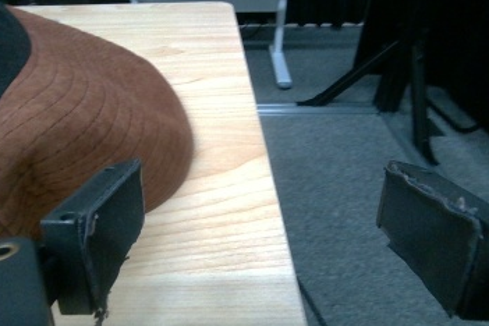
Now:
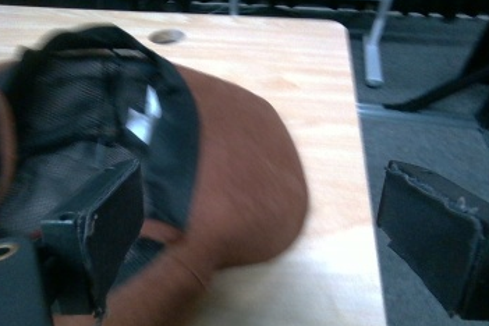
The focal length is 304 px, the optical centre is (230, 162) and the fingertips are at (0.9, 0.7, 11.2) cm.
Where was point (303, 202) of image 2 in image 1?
[184, 141]
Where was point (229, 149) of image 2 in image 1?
[72, 77]
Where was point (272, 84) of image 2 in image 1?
[157, 53]
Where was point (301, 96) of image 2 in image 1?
[188, 59]
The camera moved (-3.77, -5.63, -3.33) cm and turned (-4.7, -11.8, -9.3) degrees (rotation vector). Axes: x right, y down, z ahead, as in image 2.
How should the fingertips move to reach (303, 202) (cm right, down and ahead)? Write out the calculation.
Same point in image 1: (184, 141)
Lens distortion: small
Without the rotation = (184, 141) rotated by (4.7, 11.8, 9.3) degrees = (253, 114)
Shift in y = 114 - 202 = -88 px
Pixels from centre = 114 - 162 = -48 px
Depth = (focal length * move down - pixels from centre * move ahead) / shift = (304 * (-5.63) - (-48) * (-3.33)) / (-88) = (-1711.52 - 159.84) / (-88) = -1871.36 / (-88) = 21.3 cm
Right of the camera = (x - centre x) * depth / focal length = (303 - 230) * 21.3 / 304 = 5.1 cm
Down from the camera = (y - centre y) * depth / focal length = (202 - 162) * 21.3 / 304 = 2.8 cm
From the fingertips = (right, down, depth) - fingertips = (5.1, 2.8, 21.3) - (0.9, 0.7, 11.2) = (4.2, 2.1, 10.1) cm
Between the fingers? no
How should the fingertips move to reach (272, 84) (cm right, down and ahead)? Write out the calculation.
Same point in image 1: (157, 53)
Lens distortion: small
Without the rotation = (157, 53) rotated by (4.7, 11.8, 9.3) degrees = (240, 21)
Shift in y = 21 - 84 = -63 px
Pixels from centre = 21 - 162 = -141 px
Depth = (focal length * move down - pixels from centre * move ahead) / shift = (304 * (-5.63) - (-141) * (-3.33)) / (-63) = (-1711.52 - 469.53) / (-63) = -2181.05 / (-63) = 34.6 cm
Right of the camera = (x - centre x) * depth / focal length = (272 - 230) * 34.6 / 304 = 4.8 cm
Down from the camera = (y - centre y) * depth / focal length = (84 - 162) * 34.6 / 304 = -8.9 cm
From the fingertips = (right, down, depth) - fingertips = (4.8, -8.9, 34.6) - (0.9, 0.7, 11.2) = (3.9, -9.6, 23.4) cm
Between the fingers? no
